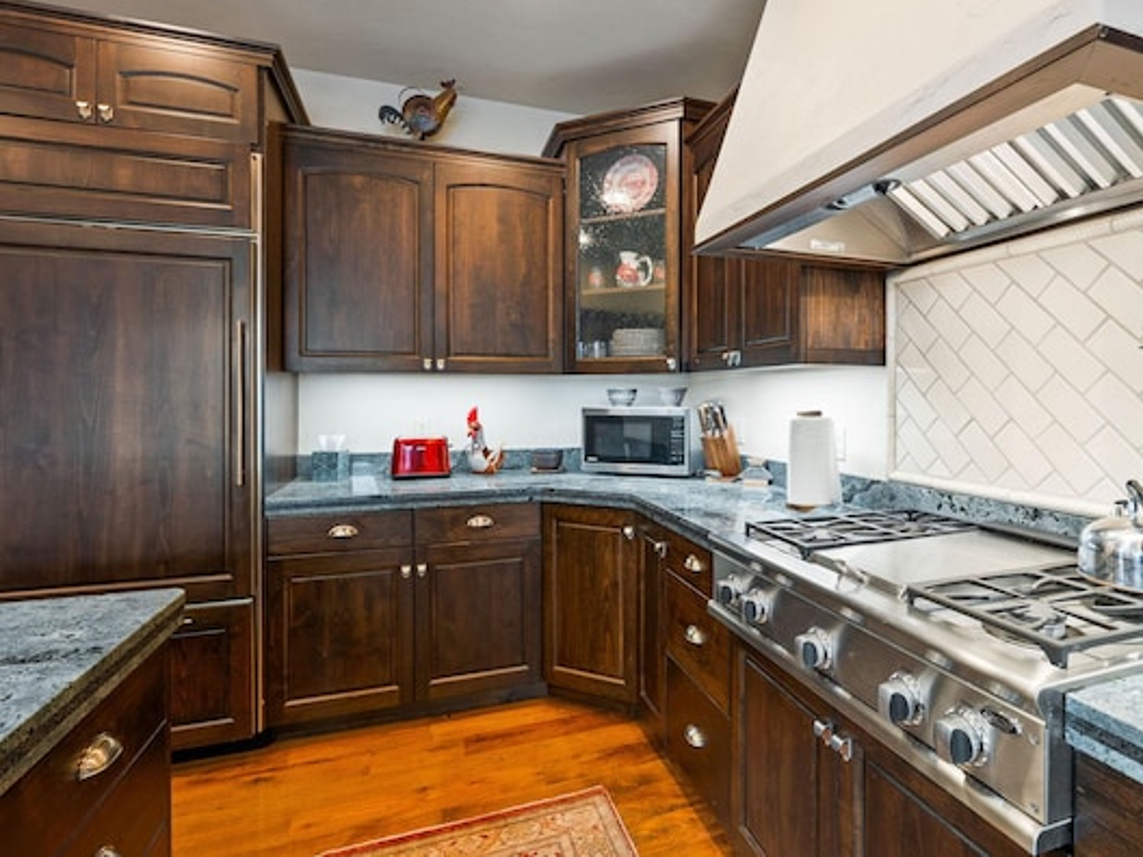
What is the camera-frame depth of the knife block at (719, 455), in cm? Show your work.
Edge pixels: (716, 434), (727, 479)
True size parallel to the image plane ≈ 19.5 cm
Apparent size = √((727 - 716)² + (479 - 434)²) = 46 px
Focal length ≈ 670 px
Distance from the camera = focal length · true size / apparent size = 670 · 19.5 / 46 = 284.0 cm
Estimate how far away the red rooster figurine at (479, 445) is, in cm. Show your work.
Edge pixels: (476, 406), (479, 473)
True size parallel to the image plane ≈ 31.0 cm
Apparent size = √((479 - 476)² + (473 - 406)²) = 67 px
Distance from the camera = focal length · true size / apparent size = 670 · 31.0 / 67 = 310.0 cm
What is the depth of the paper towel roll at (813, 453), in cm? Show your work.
Edge pixels: (813, 410), (813, 508)
True size parallel to the image plane ≈ 29.8 cm
Apparent size = 508 - 410 = 98 px
Distance from the camera = focal length · true size / apparent size = 670 · 29.8 / 98 = 203.7 cm
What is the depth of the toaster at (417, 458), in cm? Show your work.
Edge pixels: (390, 458), (450, 458)
True size parallel to the image plane ≈ 26.1 cm
Apparent size = 450 - 390 = 60 px
Distance from the camera = focal length · true size / apparent size = 670 · 26.1 / 60 = 291.4 cm
